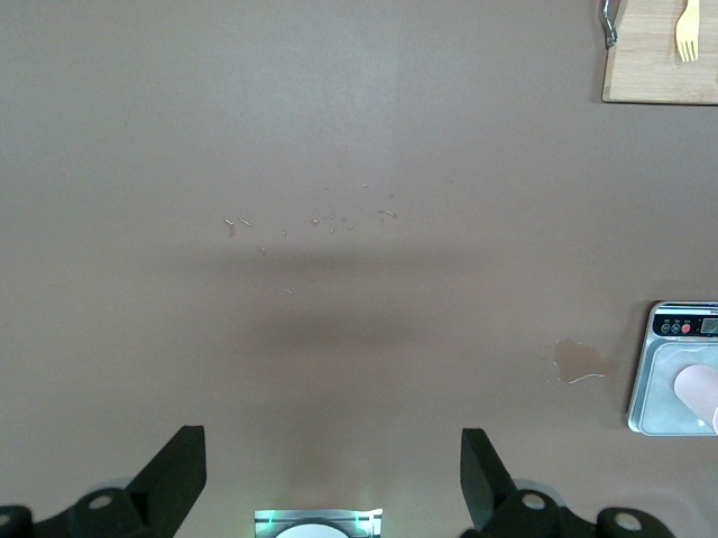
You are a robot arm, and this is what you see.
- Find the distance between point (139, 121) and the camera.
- 50.5 cm, roughly.
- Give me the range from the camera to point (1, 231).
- Roughly 52.9 cm.
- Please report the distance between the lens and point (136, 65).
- The camera is 49.0 cm from point (136, 65).
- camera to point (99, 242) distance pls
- The depth is 53.9 cm.
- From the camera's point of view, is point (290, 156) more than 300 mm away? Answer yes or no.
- yes
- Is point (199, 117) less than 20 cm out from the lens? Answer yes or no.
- no
